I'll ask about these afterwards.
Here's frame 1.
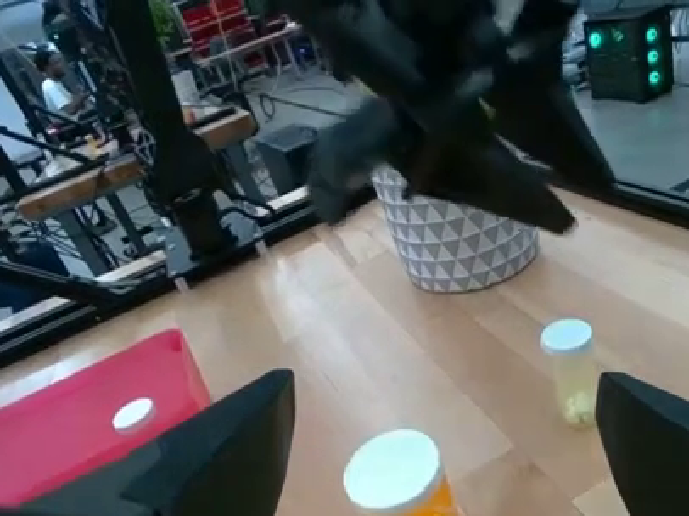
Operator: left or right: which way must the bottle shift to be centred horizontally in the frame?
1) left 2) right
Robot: 1) left
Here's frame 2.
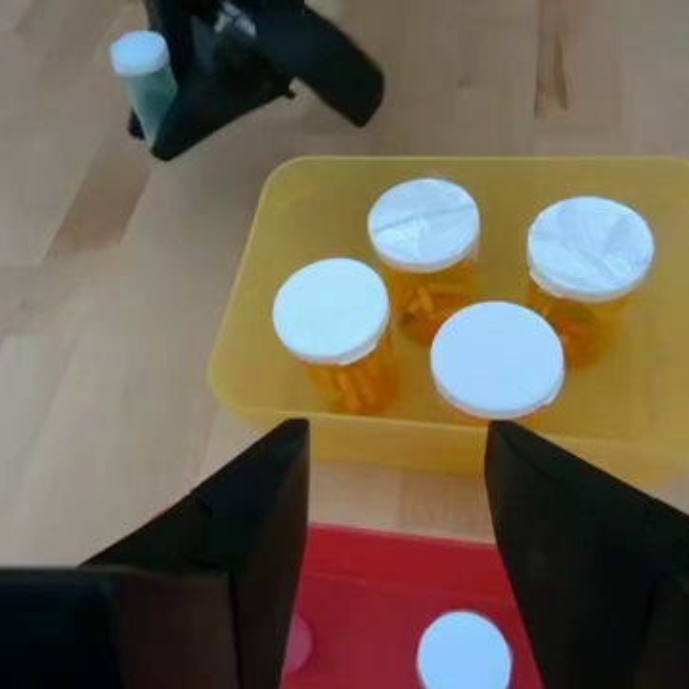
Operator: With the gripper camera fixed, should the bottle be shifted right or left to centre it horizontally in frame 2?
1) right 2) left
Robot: 1) right
